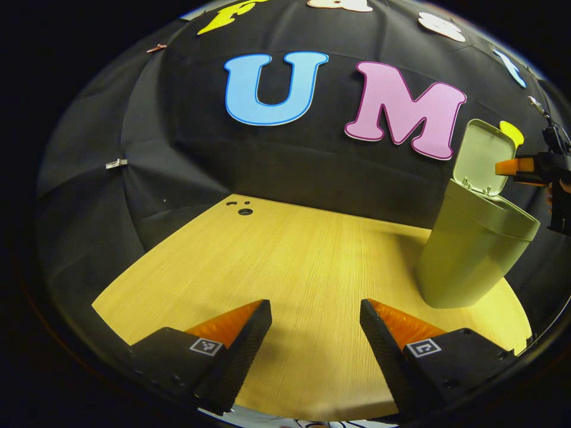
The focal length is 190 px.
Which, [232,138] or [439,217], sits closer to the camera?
[439,217]

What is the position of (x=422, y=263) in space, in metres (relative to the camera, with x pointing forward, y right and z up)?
(0.378, 0.344, -0.143)

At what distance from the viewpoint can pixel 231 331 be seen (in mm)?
99

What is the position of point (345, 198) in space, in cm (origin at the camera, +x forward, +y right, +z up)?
(64.0, 20.8, 6.1)

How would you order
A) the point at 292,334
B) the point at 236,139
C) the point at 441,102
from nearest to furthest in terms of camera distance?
the point at 292,334
the point at 441,102
the point at 236,139

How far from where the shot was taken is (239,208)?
0.722 m

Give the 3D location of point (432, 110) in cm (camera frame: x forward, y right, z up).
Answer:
(34.6, 40.5, 35.4)

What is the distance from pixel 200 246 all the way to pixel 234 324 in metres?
0.436

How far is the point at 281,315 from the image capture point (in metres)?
0.313

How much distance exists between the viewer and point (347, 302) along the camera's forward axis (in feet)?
1.123

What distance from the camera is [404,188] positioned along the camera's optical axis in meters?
0.527

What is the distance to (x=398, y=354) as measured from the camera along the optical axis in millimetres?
60

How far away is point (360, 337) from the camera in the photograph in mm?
256

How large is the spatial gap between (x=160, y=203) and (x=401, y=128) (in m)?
0.942

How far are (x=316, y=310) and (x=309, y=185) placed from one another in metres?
0.460

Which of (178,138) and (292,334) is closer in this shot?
(292,334)

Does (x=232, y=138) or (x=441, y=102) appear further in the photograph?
(x=232, y=138)

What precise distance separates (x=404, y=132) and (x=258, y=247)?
1.851 feet

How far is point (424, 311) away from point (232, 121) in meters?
0.818

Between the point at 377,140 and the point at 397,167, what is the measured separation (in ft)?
0.372

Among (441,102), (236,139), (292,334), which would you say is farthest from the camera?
(236,139)

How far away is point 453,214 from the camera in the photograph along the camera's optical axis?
0.269m

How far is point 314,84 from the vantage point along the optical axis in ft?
1.400
